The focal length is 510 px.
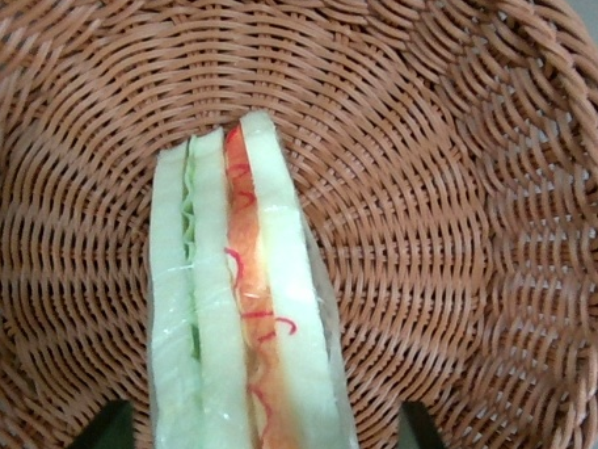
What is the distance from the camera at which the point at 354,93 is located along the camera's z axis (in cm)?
20.8

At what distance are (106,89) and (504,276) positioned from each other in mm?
181

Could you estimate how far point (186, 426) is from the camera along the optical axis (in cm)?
12.8

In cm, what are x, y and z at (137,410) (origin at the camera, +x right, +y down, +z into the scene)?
(-7.2, 8.3, 22.4)

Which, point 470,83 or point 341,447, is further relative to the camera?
point 470,83

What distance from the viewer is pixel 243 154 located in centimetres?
17.6

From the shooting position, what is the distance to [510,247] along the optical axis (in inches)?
8.16

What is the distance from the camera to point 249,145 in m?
0.178

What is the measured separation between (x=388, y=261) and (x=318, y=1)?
0.107 meters

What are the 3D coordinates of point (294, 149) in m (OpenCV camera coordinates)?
(-0.002, -0.031, 0.212)

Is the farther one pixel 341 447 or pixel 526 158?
pixel 526 158

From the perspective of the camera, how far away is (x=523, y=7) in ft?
0.531

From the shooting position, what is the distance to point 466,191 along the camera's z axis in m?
0.214

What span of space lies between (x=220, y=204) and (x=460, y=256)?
107 millimetres

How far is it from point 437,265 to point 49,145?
0.169 metres

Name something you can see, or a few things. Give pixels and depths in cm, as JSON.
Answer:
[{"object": "reddish-brown woven basket", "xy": [475, 167], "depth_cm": 21.3}, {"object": "sandwich", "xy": [245, 340], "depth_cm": 13.8}]

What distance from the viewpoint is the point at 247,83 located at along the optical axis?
0.209 metres
